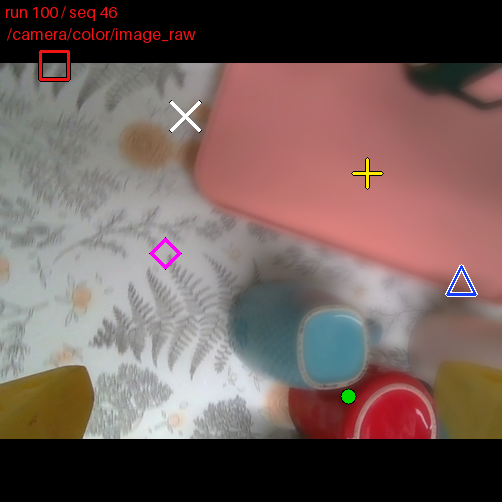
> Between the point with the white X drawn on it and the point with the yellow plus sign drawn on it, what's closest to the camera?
point with the white X drawn on it
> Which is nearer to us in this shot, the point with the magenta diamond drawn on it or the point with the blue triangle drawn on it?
point with the magenta diamond drawn on it
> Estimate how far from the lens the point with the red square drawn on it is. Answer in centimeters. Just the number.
27
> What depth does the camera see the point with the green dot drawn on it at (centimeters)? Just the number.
24
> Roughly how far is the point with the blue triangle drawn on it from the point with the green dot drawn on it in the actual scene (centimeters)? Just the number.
22
